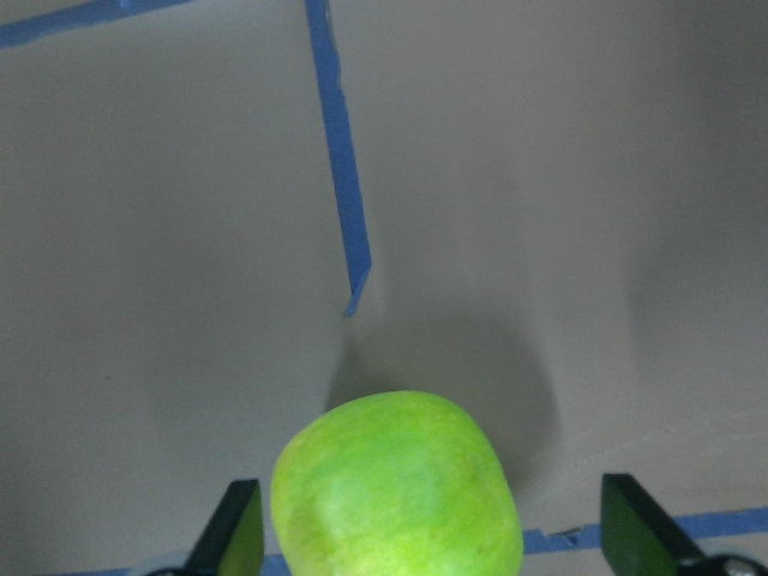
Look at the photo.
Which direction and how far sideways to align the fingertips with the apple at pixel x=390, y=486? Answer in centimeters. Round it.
1cm to the left
